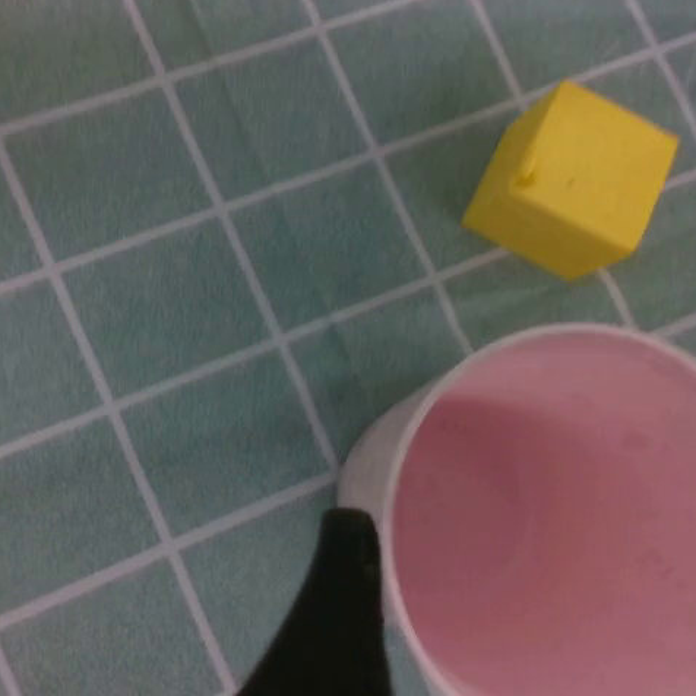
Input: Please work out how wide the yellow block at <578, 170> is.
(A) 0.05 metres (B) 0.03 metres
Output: (A) 0.05 metres
